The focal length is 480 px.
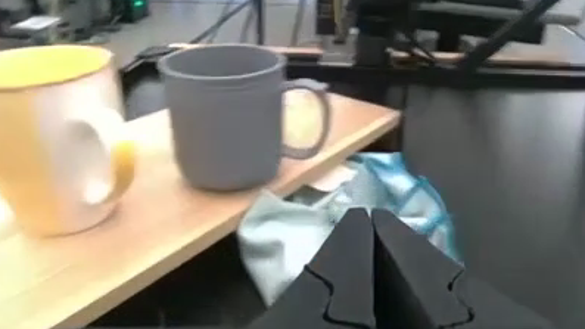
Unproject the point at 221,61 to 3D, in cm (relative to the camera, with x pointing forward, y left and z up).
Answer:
(36.8, 5.3, 7.9)

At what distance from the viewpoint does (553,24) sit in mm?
841

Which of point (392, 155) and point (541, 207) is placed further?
point (392, 155)

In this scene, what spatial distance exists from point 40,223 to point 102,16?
5408mm

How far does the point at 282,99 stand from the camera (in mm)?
348

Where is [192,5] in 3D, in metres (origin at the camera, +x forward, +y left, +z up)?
(5.389, 1.112, 1.789)

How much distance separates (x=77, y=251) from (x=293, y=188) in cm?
15.7

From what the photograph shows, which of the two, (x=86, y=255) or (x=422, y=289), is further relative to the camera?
(x=86, y=255)

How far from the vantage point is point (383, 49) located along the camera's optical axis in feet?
2.338

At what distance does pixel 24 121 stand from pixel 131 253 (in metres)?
0.096

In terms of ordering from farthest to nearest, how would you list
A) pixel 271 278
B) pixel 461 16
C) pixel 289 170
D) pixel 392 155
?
pixel 461 16 → pixel 392 155 → pixel 289 170 → pixel 271 278

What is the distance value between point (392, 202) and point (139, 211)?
0.604ft

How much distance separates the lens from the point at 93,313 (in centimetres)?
26.5

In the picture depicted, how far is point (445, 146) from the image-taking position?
0.513 m

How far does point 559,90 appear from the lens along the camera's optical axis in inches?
26.50

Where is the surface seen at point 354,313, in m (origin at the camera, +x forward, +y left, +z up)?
(0.062, -0.008, -0.019)

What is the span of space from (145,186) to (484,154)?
34.2 cm

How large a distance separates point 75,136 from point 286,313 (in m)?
0.248

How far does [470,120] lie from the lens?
579mm

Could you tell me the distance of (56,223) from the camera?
304mm

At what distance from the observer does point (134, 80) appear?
72.6cm

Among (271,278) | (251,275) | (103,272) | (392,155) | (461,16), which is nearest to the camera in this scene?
(103,272)

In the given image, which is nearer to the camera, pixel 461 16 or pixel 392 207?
pixel 392 207
